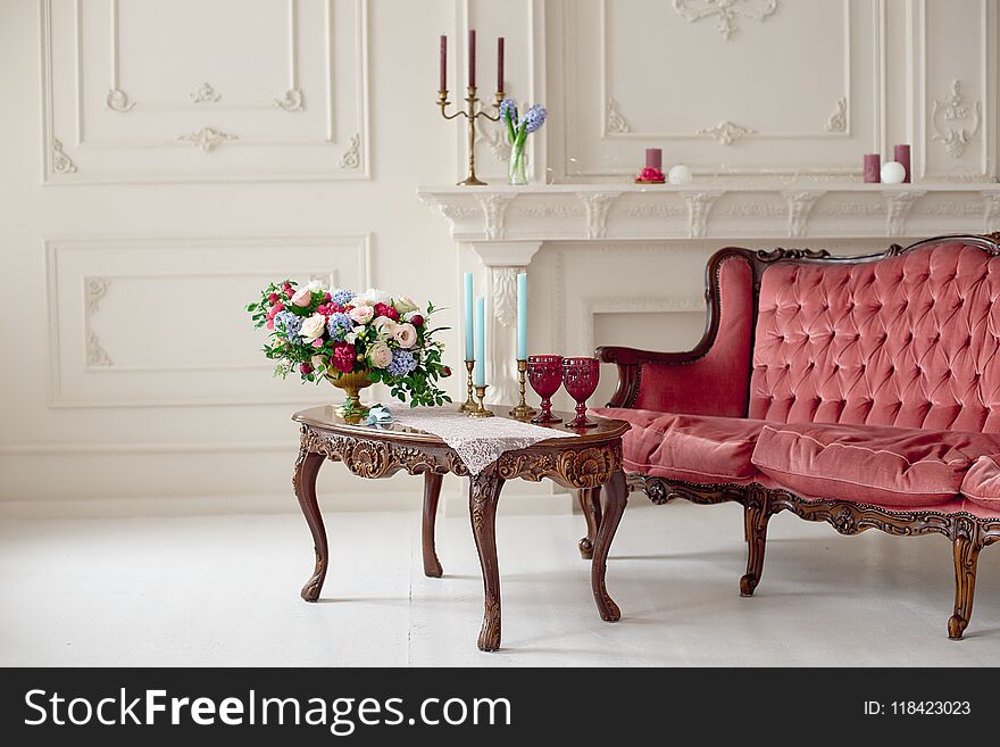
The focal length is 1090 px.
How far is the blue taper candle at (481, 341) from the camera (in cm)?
284.7
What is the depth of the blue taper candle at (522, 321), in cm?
273.2
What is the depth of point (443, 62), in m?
4.082
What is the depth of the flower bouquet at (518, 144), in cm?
414.5
